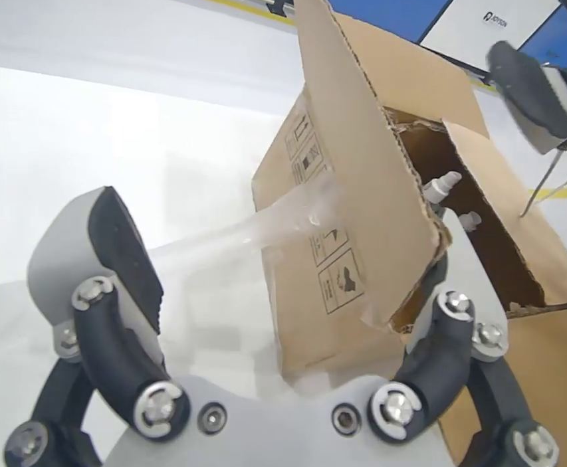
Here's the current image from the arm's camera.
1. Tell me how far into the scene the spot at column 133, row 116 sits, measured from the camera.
~40 centimeters.
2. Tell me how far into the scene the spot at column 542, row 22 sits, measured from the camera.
~285 centimeters.
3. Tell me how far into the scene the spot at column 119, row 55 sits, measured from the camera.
~126 centimeters.
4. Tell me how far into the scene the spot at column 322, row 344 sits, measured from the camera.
~26 centimeters.
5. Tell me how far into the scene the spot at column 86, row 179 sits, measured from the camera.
~33 centimeters.
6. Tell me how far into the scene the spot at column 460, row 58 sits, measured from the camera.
~306 centimeters.
